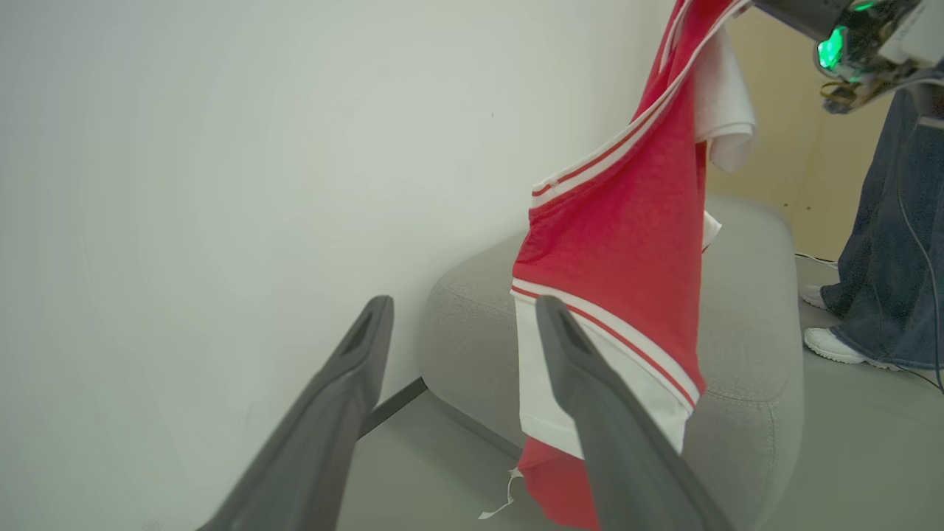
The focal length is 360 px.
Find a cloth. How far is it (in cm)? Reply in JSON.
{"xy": [614, 242], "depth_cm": 23.5}
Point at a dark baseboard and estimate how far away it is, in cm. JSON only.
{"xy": [411, 391], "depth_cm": 79.6}
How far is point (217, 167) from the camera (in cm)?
41.4
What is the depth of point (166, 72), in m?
0.356
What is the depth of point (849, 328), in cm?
87.6
